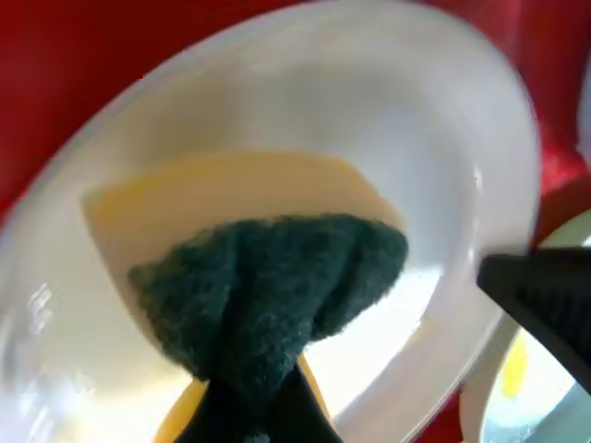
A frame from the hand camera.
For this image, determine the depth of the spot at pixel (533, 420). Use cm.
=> 28.8
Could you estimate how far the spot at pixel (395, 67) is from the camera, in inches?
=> 4.3
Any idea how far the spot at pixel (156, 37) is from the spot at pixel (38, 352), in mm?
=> 78
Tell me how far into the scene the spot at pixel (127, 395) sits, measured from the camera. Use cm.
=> 11.2
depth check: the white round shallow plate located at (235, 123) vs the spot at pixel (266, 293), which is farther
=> white round shallow plate located at (235, 123)
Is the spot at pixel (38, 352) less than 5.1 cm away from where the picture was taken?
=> nope
